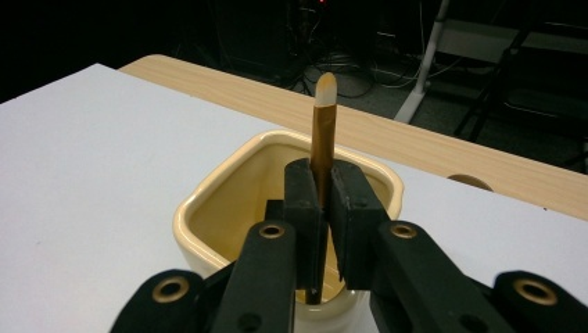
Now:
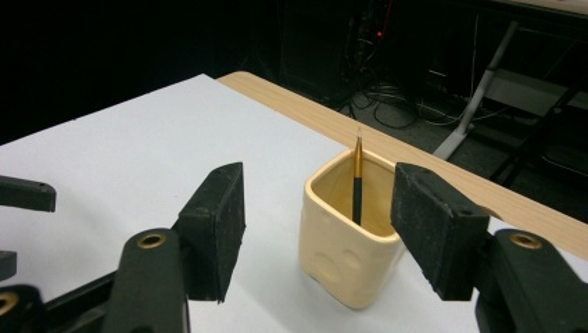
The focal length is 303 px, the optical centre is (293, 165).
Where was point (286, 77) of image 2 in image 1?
[229, 60]
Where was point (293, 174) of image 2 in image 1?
hidden
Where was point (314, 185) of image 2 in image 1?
[194, 212]
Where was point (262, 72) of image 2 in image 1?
[201, 58]
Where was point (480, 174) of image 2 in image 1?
[443, 131]
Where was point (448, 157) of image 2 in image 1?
[410, 119]
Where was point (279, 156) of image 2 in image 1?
[195, 154]
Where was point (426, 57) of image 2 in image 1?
[373, 18]
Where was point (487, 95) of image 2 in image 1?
[439, 49]
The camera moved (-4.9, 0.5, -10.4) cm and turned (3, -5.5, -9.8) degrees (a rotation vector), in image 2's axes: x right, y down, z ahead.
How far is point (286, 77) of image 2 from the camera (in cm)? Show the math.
In image 1: (229, 60)
Lens distortion: small
Corrected for the turn = (229, 60) rotated by (-3, 5.5, 9.8) degrees = (276, 72)
Parallax in x = 276 - 286 = -10 px
Pixels from centre = 276 - 293 = -17 px
Depth = (focal length * move right - pixels from centre * move ahead) / parallax = (303 * (-4.9) - (-17) * (-10.4)) / (-10) = (-1484.7 - 176.8) / (-10) = -1661.5 / (-10) = 166.2 cm
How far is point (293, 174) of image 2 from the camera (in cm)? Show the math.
In image 1: hidden, so can't triangulate
Depth ~ 40.0 cm
